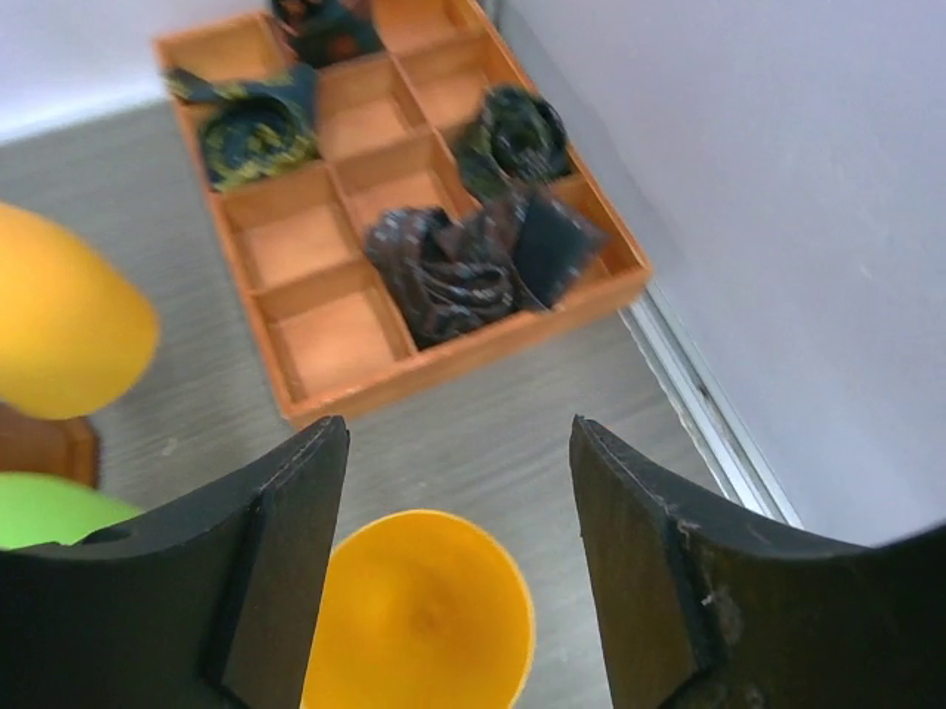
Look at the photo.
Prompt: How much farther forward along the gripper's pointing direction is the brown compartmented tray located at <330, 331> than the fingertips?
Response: Approximately 20.1 cm

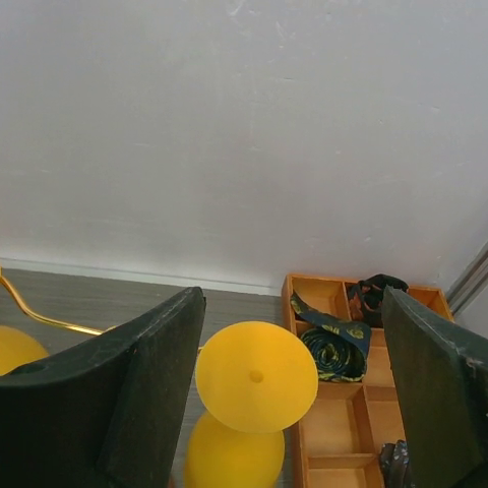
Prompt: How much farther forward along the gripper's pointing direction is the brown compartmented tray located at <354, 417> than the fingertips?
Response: Approximately 8.1 cm

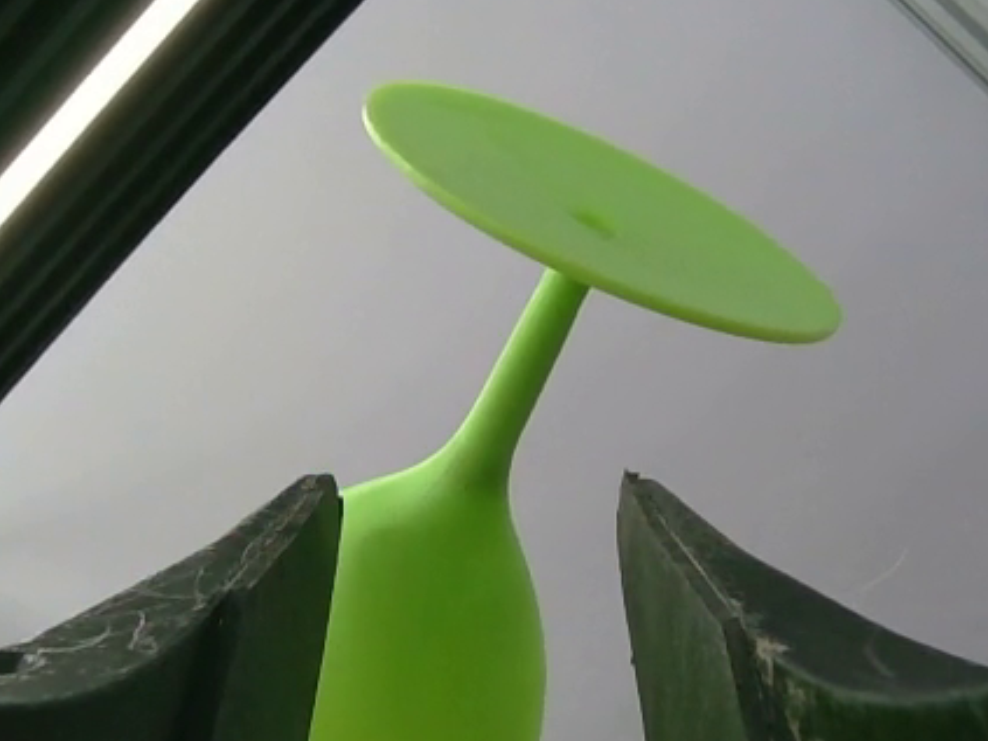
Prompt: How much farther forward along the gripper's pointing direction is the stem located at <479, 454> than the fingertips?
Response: Approximately 0.8 cm

